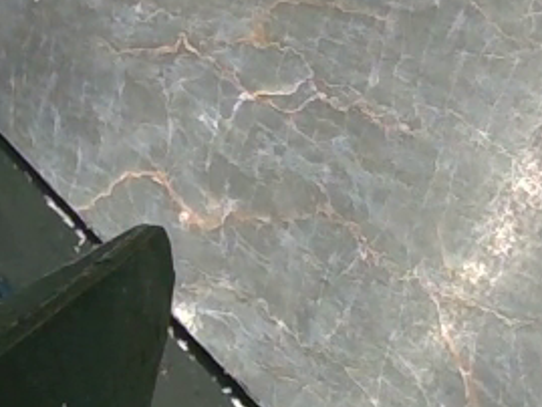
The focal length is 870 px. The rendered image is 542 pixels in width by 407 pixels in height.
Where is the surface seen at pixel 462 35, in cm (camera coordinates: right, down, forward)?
(7.4, -6.5, 32.5)

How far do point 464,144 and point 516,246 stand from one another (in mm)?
44

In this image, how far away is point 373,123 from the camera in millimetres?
353

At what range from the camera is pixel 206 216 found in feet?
1.357

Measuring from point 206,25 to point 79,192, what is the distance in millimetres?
117

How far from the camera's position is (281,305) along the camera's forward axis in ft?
1.270

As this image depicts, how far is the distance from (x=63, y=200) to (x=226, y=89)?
127 mm

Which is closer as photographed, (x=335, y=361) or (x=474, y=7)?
(x=474, y=7)

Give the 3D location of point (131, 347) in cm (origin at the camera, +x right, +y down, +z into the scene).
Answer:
(-1.9, 2.1, 13.5)

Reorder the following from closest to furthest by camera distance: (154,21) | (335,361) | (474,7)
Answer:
(474,7)
(335,361)
(154,21)

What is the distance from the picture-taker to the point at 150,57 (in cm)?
43.4

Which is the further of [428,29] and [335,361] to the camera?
[335,361]

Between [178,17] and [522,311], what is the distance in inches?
8.47

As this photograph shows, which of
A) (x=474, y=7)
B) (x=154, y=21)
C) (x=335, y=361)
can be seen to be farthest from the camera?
(x=154, y=21)

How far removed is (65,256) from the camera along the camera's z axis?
0.476m

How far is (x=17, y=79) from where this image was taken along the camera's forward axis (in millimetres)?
501

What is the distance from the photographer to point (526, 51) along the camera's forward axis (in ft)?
1.009

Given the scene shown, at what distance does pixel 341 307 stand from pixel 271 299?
3.8cm

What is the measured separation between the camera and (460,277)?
1.083 feet

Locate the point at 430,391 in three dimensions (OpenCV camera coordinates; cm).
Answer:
(6.3, 7.3, 34.0)

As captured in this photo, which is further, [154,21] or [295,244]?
[154,21]

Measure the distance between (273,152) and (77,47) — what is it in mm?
141

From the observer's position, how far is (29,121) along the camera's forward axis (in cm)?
49.5
